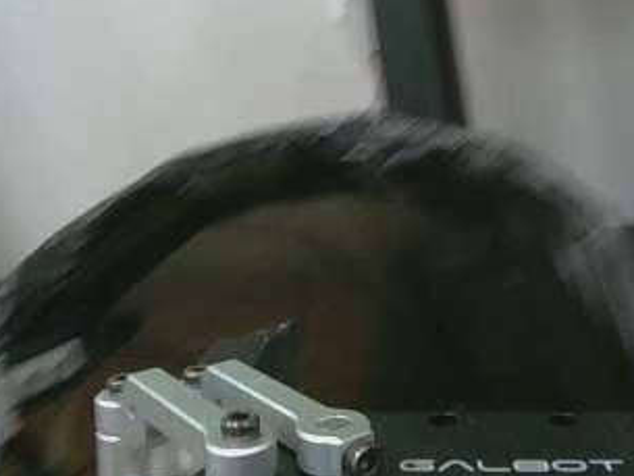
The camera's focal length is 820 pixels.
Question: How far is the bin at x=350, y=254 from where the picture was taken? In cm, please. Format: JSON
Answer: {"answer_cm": 32.4}

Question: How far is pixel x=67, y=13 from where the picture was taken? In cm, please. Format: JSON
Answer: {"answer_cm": 100.0}

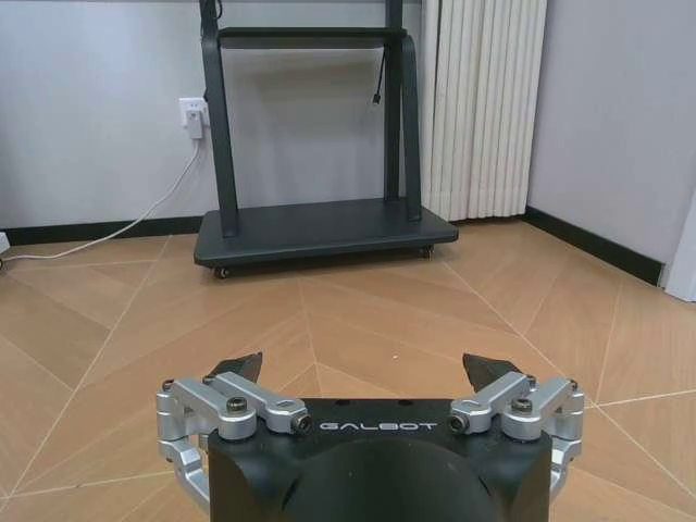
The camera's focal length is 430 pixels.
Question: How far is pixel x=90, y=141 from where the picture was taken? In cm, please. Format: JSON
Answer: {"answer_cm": 130.5}

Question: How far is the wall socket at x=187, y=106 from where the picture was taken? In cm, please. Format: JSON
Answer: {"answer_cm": 130.8}

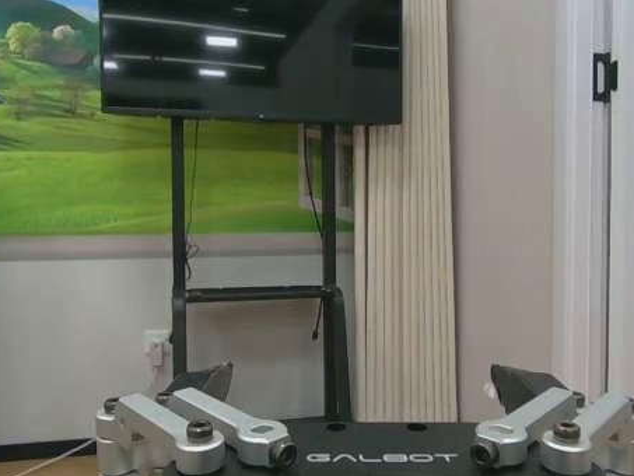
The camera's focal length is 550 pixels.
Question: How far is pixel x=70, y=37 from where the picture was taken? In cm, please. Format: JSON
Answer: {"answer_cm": 189.9}

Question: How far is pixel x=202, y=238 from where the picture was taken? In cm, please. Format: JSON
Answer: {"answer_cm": 199.4}

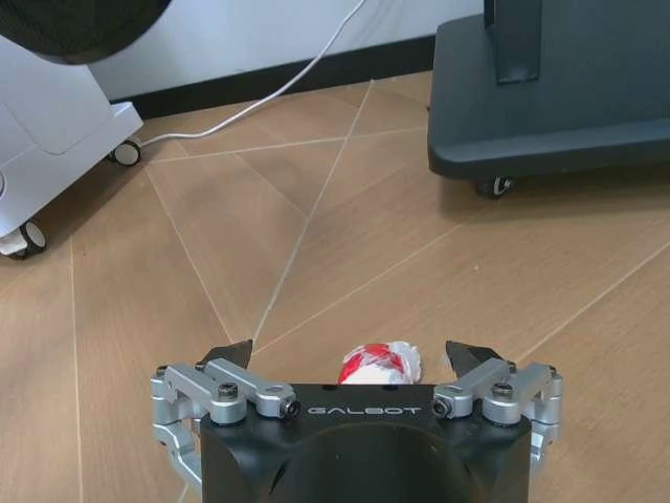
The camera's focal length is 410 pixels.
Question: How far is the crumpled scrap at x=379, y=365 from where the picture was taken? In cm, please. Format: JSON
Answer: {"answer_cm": 25.9}

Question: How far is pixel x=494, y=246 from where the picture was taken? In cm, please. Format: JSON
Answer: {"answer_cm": 37.4}

